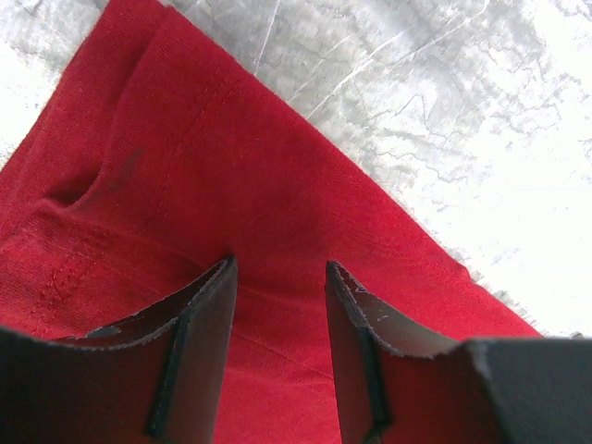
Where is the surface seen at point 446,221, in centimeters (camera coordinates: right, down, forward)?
(7.6, -0.1, 18.2)

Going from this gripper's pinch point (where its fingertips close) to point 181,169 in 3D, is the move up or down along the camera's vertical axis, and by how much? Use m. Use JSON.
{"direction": "up", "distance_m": 0.037}

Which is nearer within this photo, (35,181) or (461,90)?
(35,181)

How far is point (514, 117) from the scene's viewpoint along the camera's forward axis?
16.3cm

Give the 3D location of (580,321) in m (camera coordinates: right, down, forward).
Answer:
(0.224, 0.076, 0.280)

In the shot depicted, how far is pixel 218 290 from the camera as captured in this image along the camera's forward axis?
11.5 centimetres

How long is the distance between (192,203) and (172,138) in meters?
0.026

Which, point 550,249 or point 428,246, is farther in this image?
point 550,249

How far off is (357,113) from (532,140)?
97 millimetres

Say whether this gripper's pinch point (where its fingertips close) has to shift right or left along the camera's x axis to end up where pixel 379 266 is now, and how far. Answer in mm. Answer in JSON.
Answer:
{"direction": "right", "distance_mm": 48}

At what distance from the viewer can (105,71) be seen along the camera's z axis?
10.8 cm

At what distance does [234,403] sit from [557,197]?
21.3cm

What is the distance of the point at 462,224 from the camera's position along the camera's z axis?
7.34 inches

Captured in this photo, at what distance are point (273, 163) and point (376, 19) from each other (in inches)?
2.42

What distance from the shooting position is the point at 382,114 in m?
0.143

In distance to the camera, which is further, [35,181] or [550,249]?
[550,249]

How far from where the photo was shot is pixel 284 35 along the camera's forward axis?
11.8 cm

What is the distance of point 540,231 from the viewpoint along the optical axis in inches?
8.25

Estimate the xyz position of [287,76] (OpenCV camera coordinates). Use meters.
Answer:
(-0.003, -0.051, 0.124)

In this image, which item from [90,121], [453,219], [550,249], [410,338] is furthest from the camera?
[550,249]

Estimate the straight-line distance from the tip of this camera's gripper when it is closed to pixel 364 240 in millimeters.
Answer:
44

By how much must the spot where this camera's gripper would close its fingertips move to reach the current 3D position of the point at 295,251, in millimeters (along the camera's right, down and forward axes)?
(6, -6, 12)

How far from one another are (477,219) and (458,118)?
0.060 m

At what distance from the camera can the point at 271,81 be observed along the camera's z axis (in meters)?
0.124

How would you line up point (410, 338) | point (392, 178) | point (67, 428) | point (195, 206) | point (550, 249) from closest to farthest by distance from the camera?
point (67, 428)
point (410, 338)
point (195, 206)
point (392, 178)
point (550, 249)

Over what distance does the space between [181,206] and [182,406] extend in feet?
0.241

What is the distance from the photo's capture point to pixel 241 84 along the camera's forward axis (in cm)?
12.0
